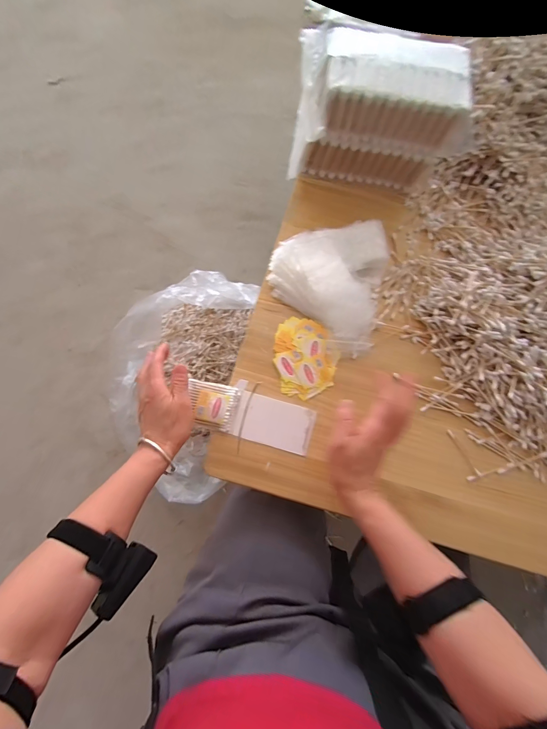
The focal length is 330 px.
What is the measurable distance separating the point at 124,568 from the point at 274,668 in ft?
0.560

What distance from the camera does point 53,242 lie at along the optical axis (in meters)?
1.038

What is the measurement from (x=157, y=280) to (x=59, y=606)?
2.867 feet

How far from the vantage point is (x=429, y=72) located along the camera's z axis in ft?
1.426

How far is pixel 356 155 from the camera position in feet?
1.682

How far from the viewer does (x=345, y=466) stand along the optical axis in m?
0.347

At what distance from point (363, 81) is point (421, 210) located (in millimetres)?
203

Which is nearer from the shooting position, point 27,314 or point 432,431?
point 432,431

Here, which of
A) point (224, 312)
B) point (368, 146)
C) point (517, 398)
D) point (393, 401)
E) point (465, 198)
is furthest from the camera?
point (224, 312)

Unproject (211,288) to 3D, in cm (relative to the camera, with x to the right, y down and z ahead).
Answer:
(-14.1, -17.3, 76.1)

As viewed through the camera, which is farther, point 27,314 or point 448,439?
point 27,314

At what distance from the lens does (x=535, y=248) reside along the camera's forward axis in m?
0.470

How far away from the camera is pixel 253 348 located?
0.472m

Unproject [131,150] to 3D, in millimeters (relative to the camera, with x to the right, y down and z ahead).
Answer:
(-544, -820, 1280)

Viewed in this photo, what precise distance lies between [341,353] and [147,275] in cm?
75.6

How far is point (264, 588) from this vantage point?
0.379 meters

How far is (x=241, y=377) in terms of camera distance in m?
0.458

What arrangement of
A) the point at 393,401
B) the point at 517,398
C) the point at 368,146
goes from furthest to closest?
1. the point at 368,146
2. the point at 517,398
3. the point at 393,401

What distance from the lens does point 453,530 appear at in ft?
1.393

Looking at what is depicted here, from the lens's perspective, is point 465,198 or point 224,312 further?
point 224,312

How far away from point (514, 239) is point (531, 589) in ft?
2.438

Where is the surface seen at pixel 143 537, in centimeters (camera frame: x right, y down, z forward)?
(-30.5, 40.6, 78.3)

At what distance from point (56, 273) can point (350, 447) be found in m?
1.063
